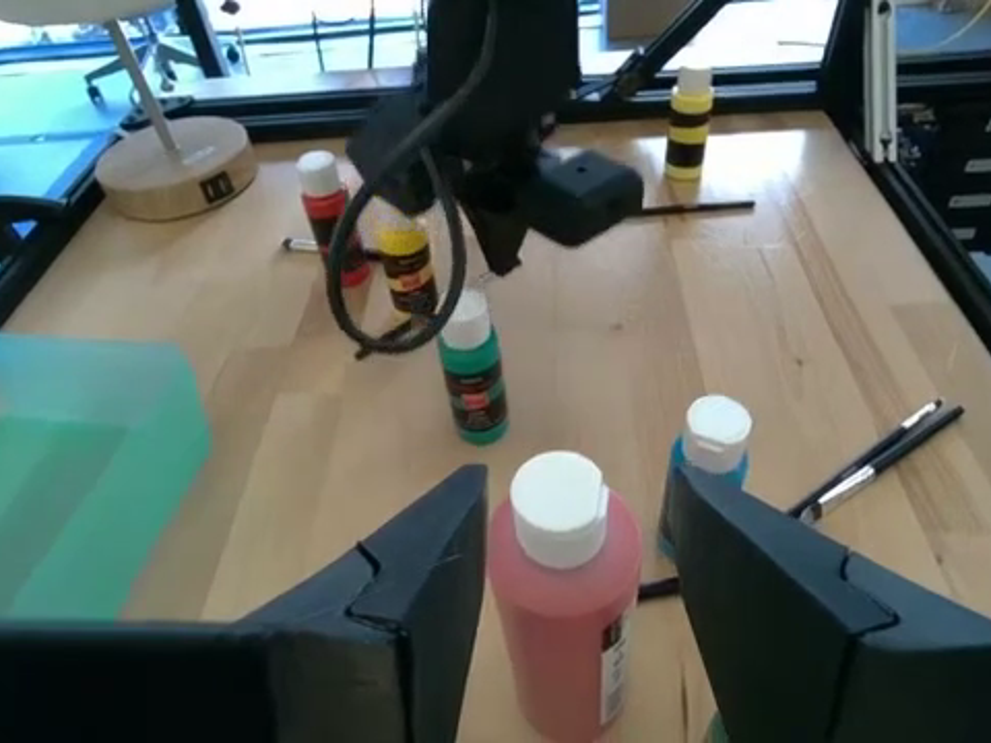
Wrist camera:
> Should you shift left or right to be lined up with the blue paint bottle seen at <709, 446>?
right
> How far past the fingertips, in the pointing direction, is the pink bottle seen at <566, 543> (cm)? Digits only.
6.1
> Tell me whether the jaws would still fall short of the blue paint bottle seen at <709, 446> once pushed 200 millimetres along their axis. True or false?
false
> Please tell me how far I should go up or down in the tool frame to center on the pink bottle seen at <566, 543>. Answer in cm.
5.0 down
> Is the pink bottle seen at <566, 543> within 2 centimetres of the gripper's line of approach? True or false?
false
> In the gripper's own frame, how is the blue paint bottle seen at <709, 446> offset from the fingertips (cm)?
6.9 to the right, 6.6 down, 15.5 forward
